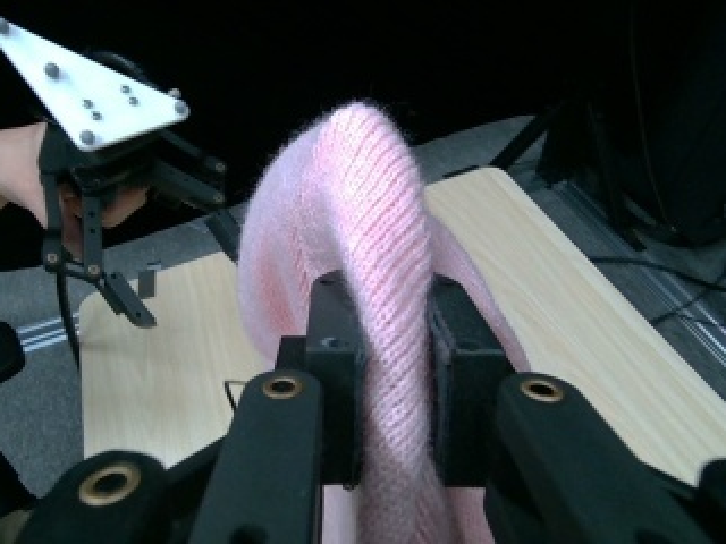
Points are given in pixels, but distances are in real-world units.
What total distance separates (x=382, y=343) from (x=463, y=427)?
1.8 centimetres

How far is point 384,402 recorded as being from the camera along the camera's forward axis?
8.0 cm

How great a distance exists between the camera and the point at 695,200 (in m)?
1.36

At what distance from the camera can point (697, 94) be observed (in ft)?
4.04

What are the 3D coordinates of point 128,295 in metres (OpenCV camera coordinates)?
(-0.138, 0.014, 0.281)

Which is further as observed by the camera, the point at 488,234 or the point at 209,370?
the point at 488,234

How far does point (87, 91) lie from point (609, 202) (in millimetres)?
1524

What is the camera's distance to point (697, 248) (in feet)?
4.79

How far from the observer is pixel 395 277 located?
0.278ft

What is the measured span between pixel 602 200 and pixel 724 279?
0.38m

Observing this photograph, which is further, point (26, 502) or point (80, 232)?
point (26, 502)

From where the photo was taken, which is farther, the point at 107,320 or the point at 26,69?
the point at 107,320

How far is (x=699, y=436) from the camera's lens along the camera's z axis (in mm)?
472

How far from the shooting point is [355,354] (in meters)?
0.08

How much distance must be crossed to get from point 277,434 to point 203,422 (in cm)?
47.5

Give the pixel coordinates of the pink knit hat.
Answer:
(352, 214)

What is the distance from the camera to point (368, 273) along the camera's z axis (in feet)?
0.28

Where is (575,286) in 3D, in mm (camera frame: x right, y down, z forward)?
(243, 17, 583)
